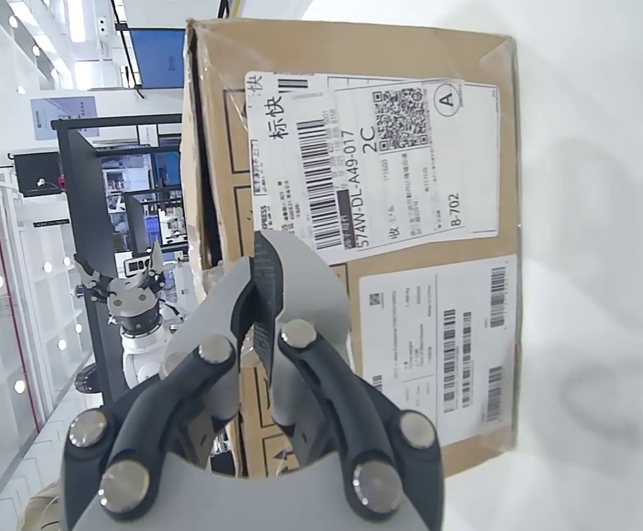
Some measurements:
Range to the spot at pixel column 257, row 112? ~5.2 inches
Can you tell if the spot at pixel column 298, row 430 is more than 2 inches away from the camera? yes
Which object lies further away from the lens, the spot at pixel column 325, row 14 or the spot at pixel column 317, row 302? the spot at pixel column 325, row 14
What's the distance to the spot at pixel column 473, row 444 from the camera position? ~8.3 inches
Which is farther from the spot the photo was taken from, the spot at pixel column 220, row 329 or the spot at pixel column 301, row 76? the spot at pixel column 301, row 76
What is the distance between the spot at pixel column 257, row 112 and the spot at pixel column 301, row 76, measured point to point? ~1.0 inches
